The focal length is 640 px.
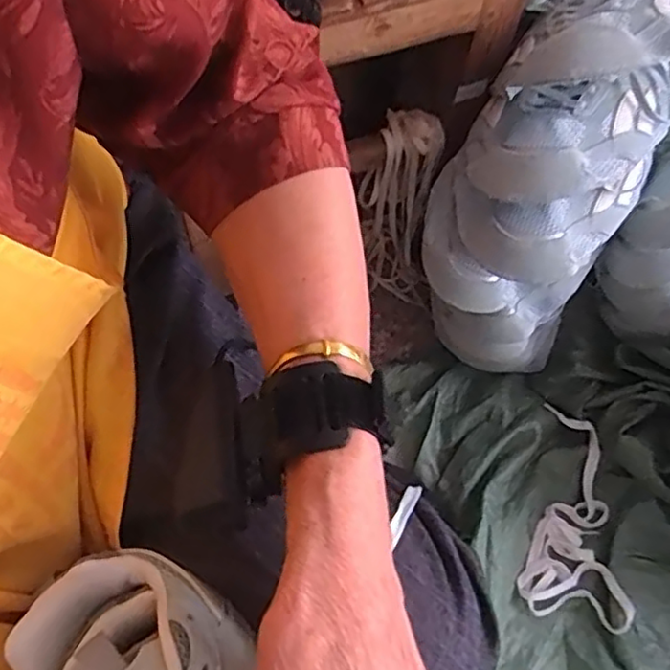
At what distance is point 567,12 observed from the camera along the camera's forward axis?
2.072ft

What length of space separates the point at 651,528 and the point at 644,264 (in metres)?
0.31

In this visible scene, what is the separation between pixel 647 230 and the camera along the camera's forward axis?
64.1cm

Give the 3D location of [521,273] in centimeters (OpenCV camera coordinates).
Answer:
(16.4, -5.4, 58.6)

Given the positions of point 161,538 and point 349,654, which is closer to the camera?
point 349,654

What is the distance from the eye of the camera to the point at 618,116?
584mm

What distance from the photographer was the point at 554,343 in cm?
83.7

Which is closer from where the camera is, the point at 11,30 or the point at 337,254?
the point at 11,30

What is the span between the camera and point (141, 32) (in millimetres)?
235

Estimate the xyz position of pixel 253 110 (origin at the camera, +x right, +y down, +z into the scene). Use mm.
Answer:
(-35, -95, 277)

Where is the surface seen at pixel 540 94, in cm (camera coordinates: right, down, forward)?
(17.9, -21.1, 59.3)

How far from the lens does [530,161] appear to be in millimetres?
526

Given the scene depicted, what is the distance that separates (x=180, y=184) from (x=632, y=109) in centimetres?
44.3

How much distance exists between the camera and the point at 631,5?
593 mm

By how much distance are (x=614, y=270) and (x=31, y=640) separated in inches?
24.57

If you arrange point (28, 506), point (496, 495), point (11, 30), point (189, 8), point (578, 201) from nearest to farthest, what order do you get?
point (11, 30)
point (189, 8)
point (28, 506)
point (578, 201)
point (496, 495)

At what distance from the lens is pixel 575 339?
0.81 meters

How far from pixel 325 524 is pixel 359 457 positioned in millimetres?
27

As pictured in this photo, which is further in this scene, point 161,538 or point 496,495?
point 496,495

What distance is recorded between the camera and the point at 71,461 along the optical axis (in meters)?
0.32

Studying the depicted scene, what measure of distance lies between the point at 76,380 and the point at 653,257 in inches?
21.60

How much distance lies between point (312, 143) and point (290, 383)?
0.11 meters

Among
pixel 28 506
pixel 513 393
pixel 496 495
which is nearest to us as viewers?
pixel 28 506
